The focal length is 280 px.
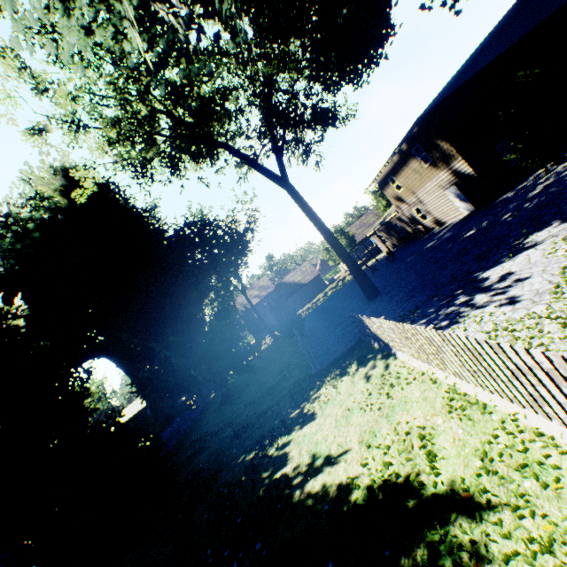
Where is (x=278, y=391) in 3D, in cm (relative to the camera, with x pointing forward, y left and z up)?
(1811, 31, -688)

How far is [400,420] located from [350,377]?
11.8ft

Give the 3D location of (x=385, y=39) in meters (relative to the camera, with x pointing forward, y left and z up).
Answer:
(10.41, -3.76, 8.96)

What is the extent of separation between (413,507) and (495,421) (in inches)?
65.8

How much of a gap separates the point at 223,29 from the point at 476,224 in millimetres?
18032

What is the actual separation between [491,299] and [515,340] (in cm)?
233

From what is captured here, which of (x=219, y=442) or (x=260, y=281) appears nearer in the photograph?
(x=219, y=442)

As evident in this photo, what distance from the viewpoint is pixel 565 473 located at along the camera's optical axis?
294 cm

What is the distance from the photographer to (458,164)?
18188mm

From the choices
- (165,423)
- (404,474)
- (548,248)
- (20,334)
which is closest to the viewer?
(404,474)

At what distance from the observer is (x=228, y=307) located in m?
28.2

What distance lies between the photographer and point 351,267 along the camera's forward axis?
56.8ft

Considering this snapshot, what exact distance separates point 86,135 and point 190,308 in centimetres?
1442

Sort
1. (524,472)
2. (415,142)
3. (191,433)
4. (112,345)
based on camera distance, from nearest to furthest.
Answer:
(524,472), (415,142), (191,433), (112,345)

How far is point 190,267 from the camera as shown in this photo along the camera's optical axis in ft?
89.1

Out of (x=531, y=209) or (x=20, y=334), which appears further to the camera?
(x=20, y=334)

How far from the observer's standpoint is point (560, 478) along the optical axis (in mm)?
2926

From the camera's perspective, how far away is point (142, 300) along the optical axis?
22.5 m

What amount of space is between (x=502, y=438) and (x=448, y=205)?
2167 cm

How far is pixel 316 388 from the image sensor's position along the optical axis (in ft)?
34.2

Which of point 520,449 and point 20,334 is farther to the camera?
point 20,334

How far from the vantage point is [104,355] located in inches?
1366

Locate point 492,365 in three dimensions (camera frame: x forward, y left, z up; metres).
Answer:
(3.72, -2.74, -1.08)
